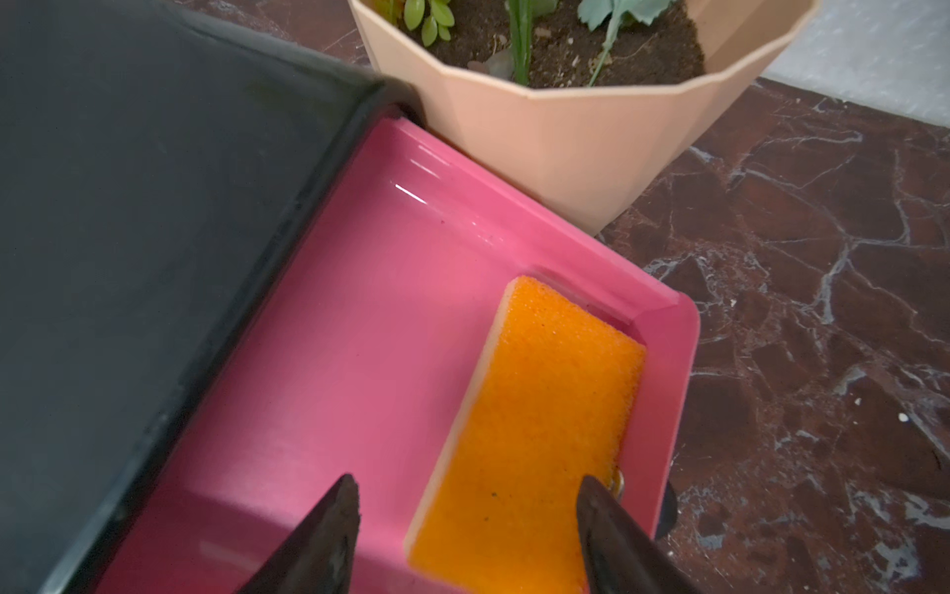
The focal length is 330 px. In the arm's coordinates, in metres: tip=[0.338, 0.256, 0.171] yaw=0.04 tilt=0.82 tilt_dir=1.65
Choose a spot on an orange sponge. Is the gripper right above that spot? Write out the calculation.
Orange sponge: at (536, 434)
Where the gripper would land: (470, 475)
Gap right in the image ≈ 0.027 m
Gap up in the image ≈ 0.014 m
Image right, in the arm's axes = (cos(yaw), sin(yaw)) = (cos(0.04), sin(0.04)) = (0.999, 0.040)
Image up, in the arm's axes = (-sin(yaw), cos(yaw)) = (-0.040, 0.999)
Move = gap right × image right + gap up × image up = 0.027 × (0.999, 0.040) + 0.014 × (-0.040, 0.999) = (0.026, 0.015) m
Goal = tip + move = (0.338, 0.256) + (0.026, 0.015) = (0.364, 0.271) m
Length of the move = √(0.026² + 0.015²) = 0.030 m
Lined up (within 0.02 m)? 0.030 ≥ 0.02, so no
